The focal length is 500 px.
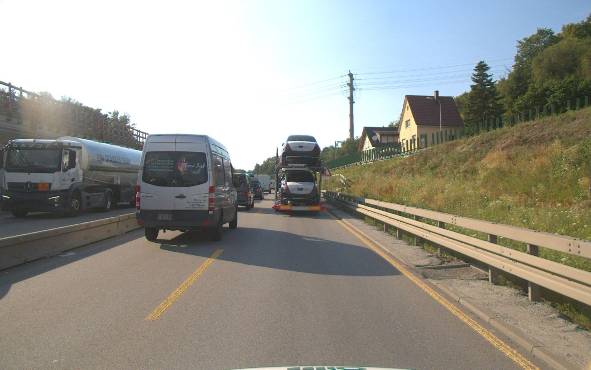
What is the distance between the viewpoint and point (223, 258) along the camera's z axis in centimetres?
1014

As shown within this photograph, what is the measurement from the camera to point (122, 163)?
26363mm

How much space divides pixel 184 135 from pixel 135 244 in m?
2.85

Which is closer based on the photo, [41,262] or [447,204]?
[41,262]

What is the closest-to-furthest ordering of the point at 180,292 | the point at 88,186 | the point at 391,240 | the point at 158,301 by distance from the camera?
the point at 158,301 → the point at 180,292 → the point at 391,240 → the point at 88,186

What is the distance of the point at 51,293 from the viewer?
680 cm

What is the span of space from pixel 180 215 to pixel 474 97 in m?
70.8

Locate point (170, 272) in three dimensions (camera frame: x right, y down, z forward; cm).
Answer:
(-221, 147, 850)

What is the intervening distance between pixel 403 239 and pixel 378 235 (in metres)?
0.96

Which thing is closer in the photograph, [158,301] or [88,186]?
[158,301]

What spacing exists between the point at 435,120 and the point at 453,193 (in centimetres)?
5923

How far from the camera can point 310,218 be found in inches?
863

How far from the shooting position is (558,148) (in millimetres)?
23556

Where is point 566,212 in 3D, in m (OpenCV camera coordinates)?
(8.74, 0.96, 16.31)

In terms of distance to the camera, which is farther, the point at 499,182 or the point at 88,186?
the point at 499,182

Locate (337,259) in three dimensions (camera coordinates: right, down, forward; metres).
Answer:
(0.75, 1.50, 10.15)

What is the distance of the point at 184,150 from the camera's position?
1165cm

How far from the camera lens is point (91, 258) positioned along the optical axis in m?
9.90

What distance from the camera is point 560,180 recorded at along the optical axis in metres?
21.3

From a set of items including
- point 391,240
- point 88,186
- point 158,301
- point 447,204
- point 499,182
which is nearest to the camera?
point 158,301

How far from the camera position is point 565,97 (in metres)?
41.2

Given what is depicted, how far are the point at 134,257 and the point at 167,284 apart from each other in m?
2.93

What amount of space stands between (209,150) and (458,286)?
22.8 feet
